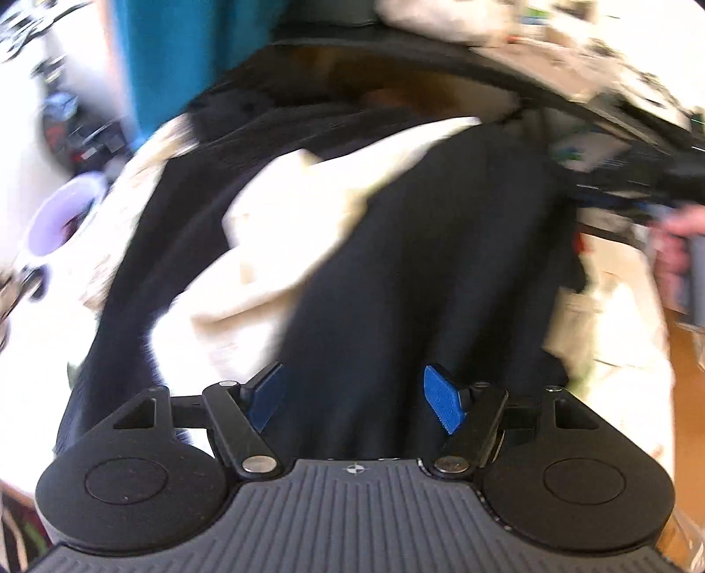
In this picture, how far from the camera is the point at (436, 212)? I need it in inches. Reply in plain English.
Approximately 10 in.
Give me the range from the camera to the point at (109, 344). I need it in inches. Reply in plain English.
Roughly 8 in.
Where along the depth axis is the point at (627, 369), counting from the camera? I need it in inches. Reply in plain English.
Maybe 13 in.
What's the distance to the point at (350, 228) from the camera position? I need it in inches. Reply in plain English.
The point at (350, 228) sits about 9 in away.
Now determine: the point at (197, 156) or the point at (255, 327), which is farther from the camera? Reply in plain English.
The point at (197, 156).
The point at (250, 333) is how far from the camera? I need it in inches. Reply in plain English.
It's about 8 in away.
